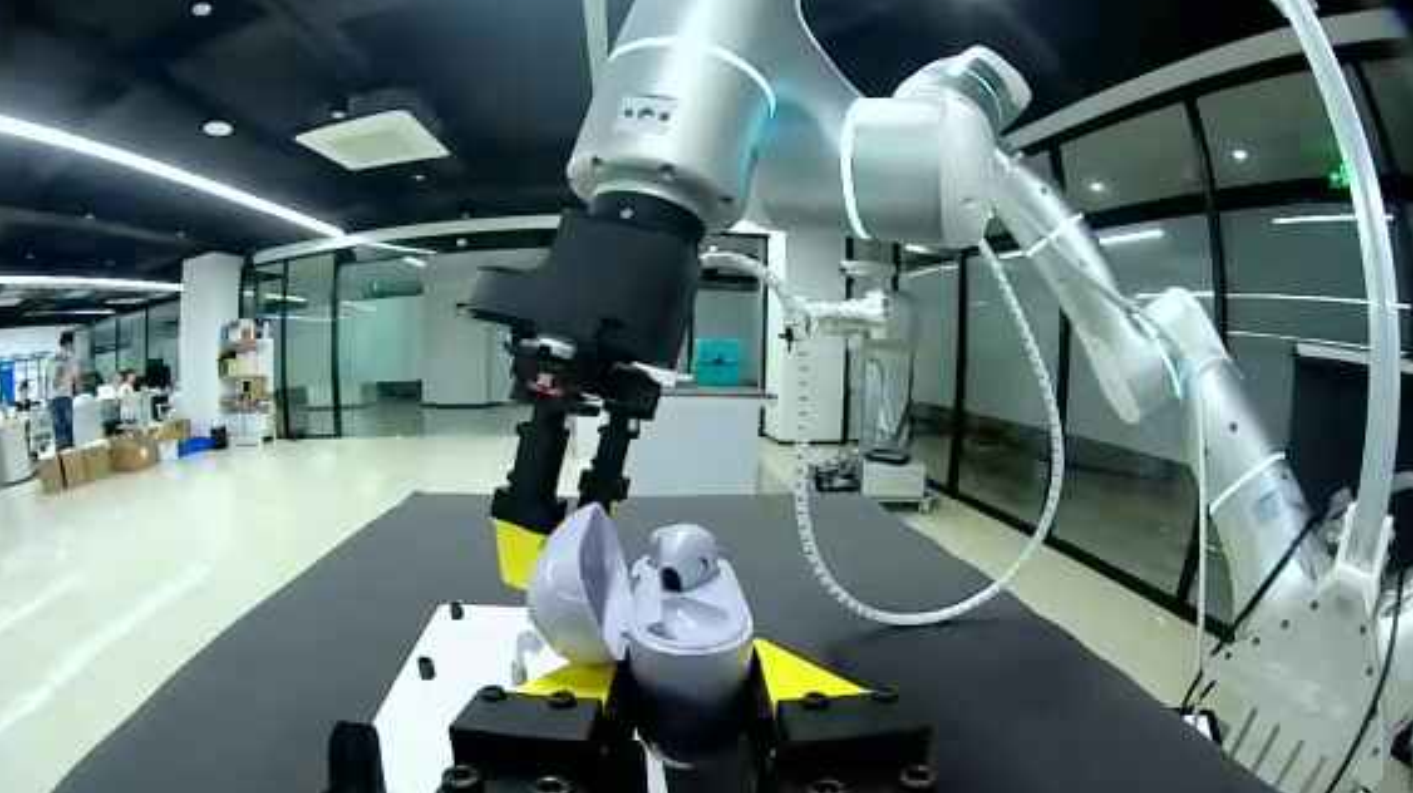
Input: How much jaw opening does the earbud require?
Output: 1.5 cm.
